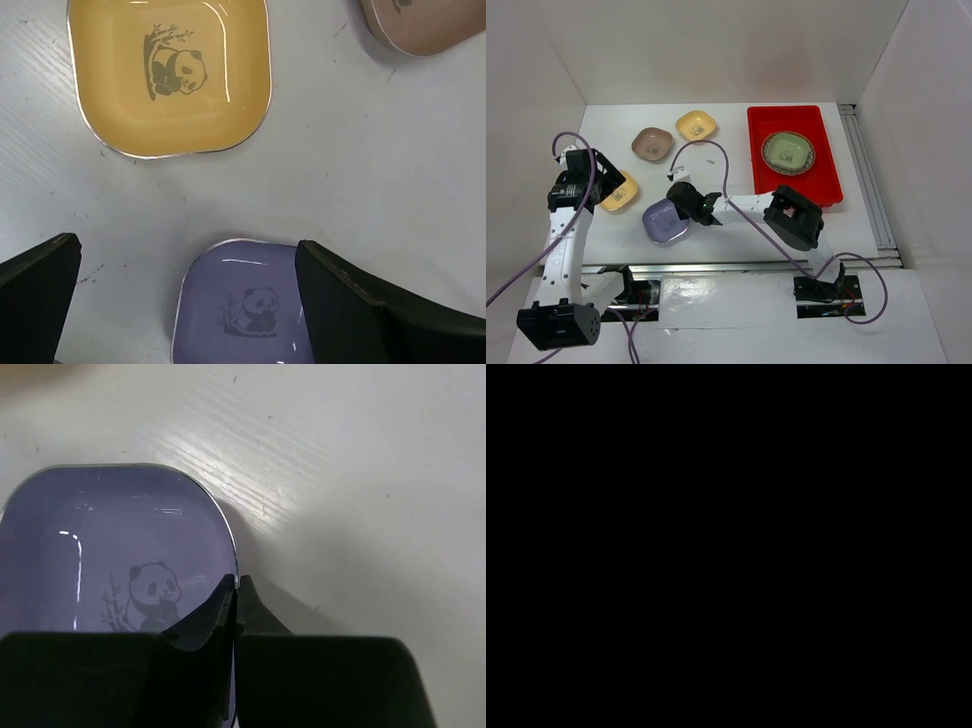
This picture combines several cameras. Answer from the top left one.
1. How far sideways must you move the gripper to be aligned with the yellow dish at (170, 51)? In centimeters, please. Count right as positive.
-2
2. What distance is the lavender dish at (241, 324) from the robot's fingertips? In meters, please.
0.24
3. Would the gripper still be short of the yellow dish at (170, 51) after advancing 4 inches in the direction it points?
yes
